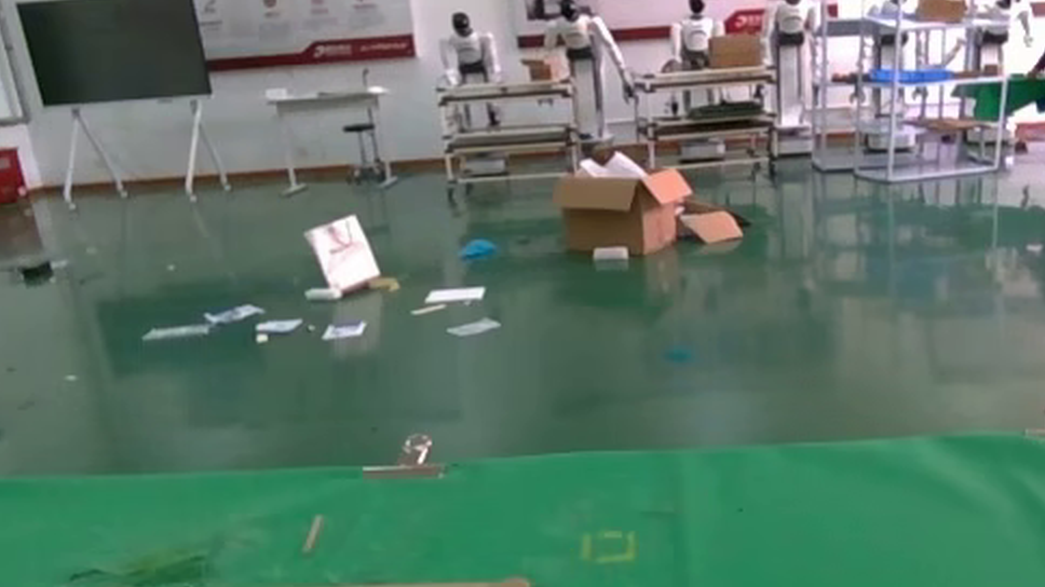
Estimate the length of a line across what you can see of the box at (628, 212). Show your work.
Actual size ≈ 57.0 cm
Endpoints: (562, 215), (675, 211)
Size in pixels = sqrt((675 - 562)^2 + (215 - 211)^2) = 113 px
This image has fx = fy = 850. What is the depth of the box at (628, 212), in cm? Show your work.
Depth = focal length * actual size / size in pixels = 850 * 57.0 / 113 = 428.8 cm
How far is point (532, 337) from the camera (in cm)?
350.2
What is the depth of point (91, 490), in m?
0.754
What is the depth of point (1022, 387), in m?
2.922
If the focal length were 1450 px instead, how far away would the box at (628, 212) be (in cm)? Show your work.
Depth = focal length * actual size / size in pixels = 1450 * 57.0 / 113 = 731.4 cm
